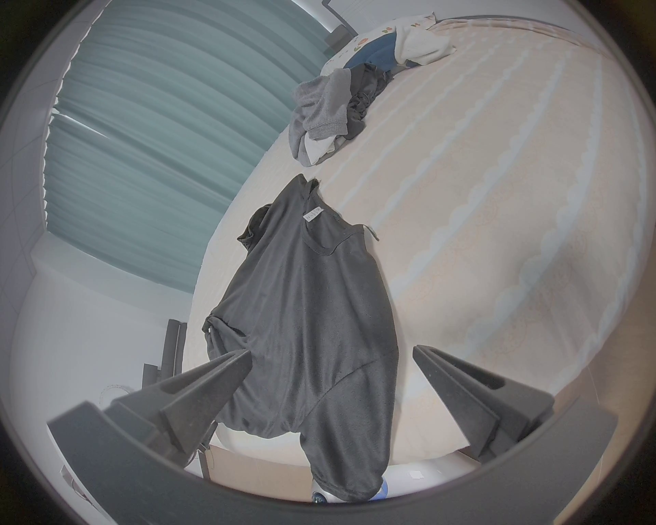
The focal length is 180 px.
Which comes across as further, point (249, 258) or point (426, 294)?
point (249, 258)

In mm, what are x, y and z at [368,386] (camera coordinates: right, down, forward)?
(35, 105, 131)

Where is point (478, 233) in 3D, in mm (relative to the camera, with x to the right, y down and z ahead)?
(125, -24, 117)

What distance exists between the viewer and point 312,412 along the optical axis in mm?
156

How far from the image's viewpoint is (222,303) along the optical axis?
460mm

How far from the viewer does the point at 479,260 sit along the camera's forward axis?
111mm

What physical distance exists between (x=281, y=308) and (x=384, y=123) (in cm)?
36.6

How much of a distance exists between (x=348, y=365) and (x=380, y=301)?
2.67 inches

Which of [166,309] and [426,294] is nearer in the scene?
[426,294]

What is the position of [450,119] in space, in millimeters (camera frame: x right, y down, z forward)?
(165, -193, 165)

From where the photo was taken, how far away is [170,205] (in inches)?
52.10

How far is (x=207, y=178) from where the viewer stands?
1303 mm

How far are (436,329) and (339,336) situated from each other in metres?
0.09

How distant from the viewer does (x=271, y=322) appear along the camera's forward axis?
0.27m

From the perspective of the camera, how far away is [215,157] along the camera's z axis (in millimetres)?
1208

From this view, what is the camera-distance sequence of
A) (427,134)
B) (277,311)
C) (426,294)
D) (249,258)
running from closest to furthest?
(426,294) < (427,134) < (277,311) < (249,258)

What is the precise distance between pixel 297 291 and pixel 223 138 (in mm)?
1583

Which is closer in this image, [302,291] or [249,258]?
[302,291]

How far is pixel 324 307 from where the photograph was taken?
204 mm

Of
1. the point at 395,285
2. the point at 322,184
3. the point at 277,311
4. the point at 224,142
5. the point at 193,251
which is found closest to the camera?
the point at 395,285

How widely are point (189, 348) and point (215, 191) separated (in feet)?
4.42

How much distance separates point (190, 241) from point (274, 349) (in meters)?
2.06

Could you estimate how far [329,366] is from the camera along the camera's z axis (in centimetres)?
16.5
